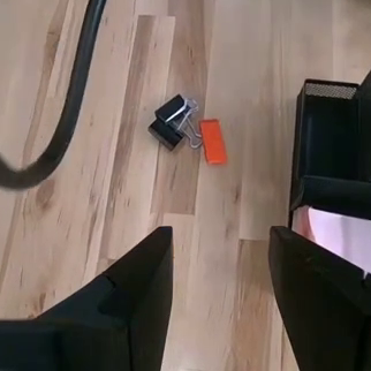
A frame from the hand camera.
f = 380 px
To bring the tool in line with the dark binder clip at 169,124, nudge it left.
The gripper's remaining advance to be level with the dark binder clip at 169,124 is 28 cm.
